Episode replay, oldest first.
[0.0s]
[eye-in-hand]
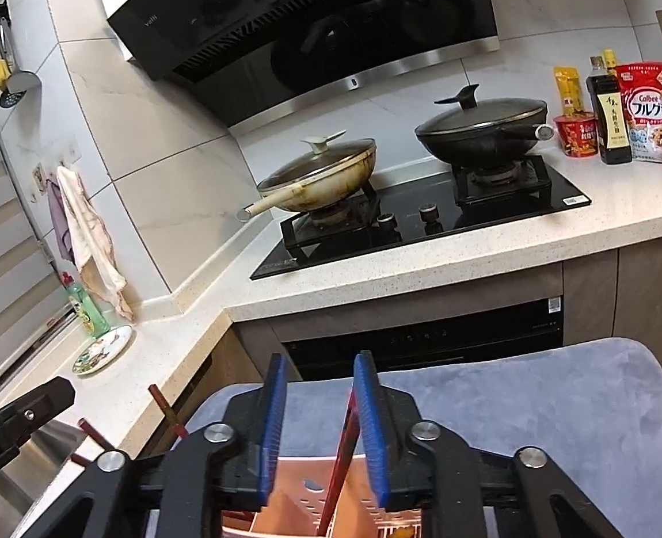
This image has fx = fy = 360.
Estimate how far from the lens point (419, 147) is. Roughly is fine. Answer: 1.04 m
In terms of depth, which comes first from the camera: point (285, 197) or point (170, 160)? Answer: Point (285, 197)
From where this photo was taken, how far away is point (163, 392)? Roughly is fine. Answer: 0.54 m
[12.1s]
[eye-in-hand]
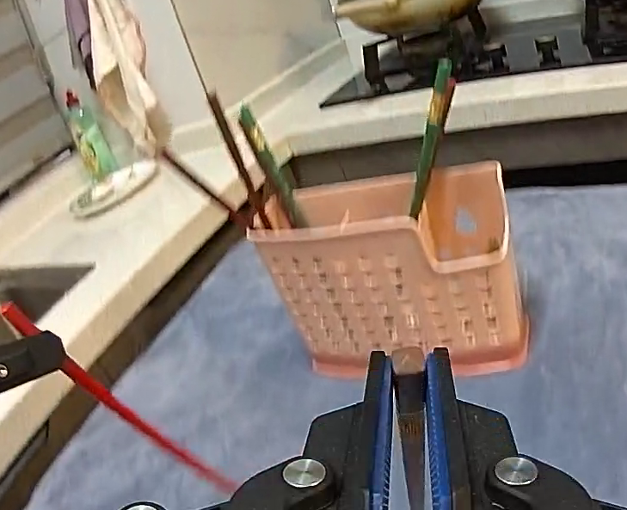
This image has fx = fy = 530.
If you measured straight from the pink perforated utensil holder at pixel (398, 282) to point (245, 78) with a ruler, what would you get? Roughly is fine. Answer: 0.81 m
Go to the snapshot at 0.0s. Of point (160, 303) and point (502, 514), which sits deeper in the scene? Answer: Point (160, 303)
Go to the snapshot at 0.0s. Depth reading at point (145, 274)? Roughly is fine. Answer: 0.78 m
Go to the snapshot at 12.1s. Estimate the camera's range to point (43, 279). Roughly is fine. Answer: 0.79 m
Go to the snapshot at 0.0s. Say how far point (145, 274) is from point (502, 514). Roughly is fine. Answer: 0.86 m
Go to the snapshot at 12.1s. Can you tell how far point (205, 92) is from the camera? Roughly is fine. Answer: 0.95 m
